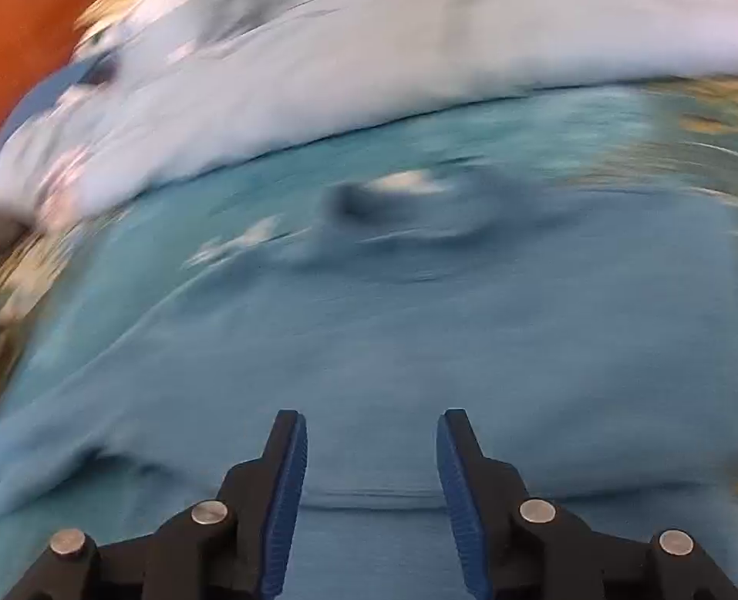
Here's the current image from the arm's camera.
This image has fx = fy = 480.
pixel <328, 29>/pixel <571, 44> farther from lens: pixel <328, 29>
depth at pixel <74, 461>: 0.250m
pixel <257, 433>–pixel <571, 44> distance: 0.356m
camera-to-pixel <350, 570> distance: 0.167m
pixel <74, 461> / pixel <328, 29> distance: 0.504m
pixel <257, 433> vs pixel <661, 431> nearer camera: pixel <661, 431>
